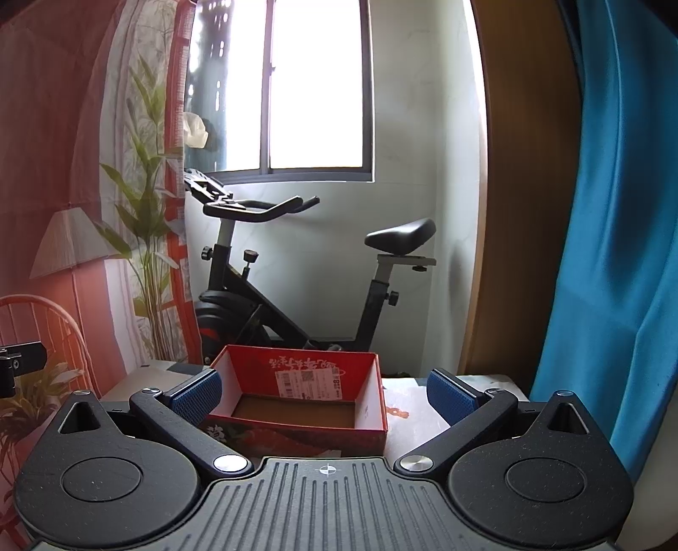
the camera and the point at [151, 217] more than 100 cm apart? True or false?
false
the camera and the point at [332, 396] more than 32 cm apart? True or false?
true
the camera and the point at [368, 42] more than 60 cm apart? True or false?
true
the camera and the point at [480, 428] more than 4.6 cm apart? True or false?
true
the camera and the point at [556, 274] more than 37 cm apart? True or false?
true
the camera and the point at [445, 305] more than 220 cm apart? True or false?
false
